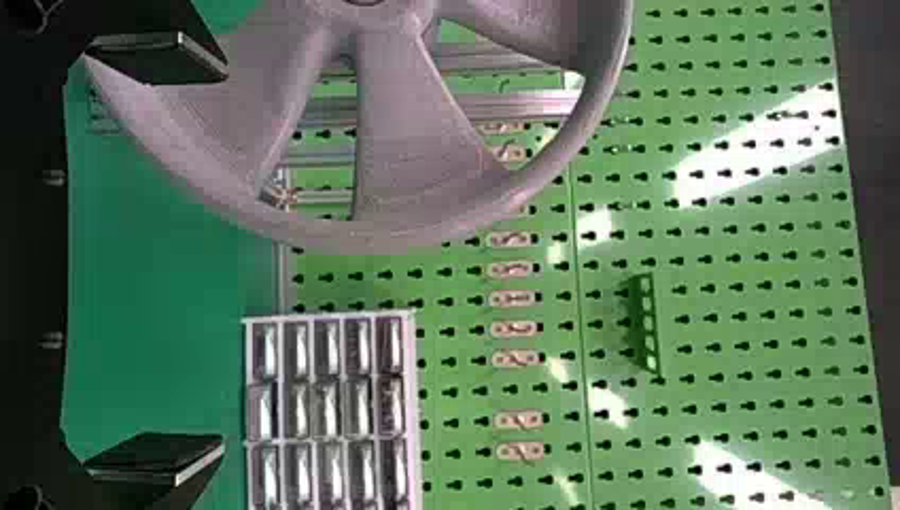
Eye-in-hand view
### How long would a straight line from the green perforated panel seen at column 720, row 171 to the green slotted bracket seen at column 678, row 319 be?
Roughly 271 mm.

